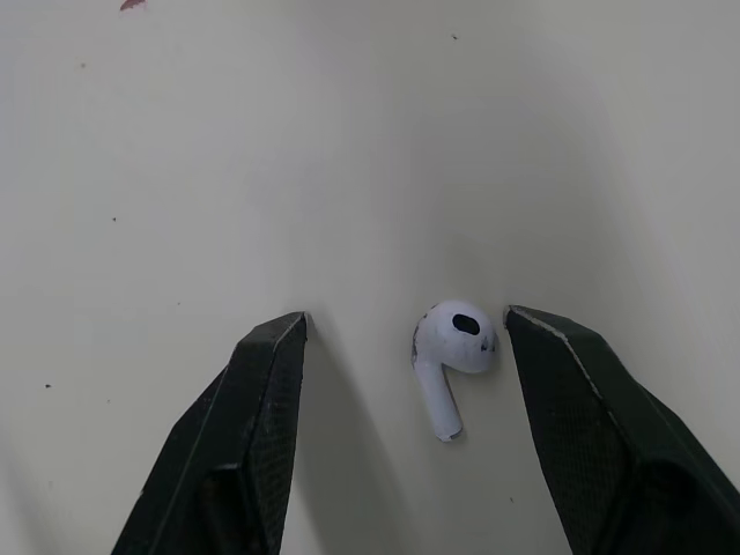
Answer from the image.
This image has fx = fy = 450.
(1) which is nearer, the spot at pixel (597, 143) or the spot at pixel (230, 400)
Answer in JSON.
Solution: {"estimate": "spot at pixel (230, 400)"}
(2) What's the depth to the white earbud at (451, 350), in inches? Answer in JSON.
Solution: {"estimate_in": 3.8}
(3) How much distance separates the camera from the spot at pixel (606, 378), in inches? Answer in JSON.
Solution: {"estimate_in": 2.7}
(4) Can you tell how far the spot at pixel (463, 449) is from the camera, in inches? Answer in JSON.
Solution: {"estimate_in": 4.0}
